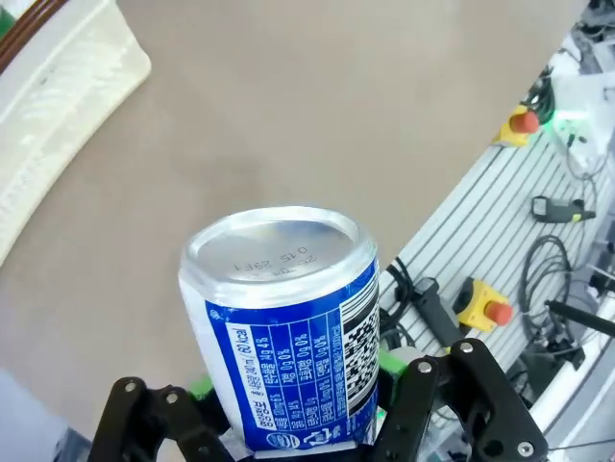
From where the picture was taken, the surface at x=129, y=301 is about 334 millimeters away.
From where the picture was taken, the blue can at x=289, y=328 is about 81 millimeters away.
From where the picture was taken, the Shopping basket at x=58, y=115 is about 204 millimeters away.
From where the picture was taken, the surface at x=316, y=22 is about 333 millimeters away.
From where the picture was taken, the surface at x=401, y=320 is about 566 millimeters away.
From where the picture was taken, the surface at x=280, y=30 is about 326 millimeters away.
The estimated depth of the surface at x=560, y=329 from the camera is 639 millimeters.
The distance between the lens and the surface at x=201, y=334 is 89 millimeters.
